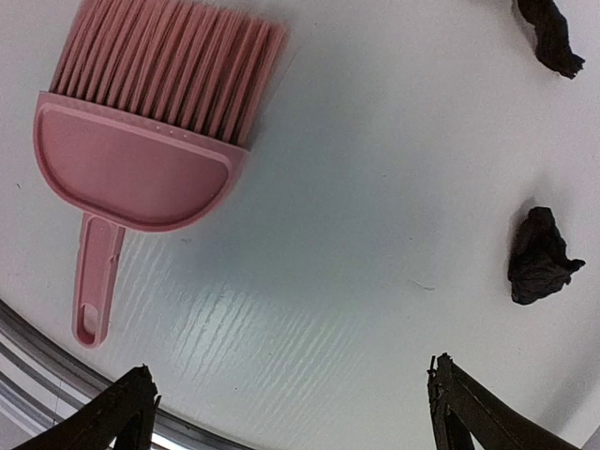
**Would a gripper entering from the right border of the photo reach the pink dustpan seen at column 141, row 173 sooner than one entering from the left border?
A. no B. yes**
A

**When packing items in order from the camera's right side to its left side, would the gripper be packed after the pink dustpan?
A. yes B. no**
B

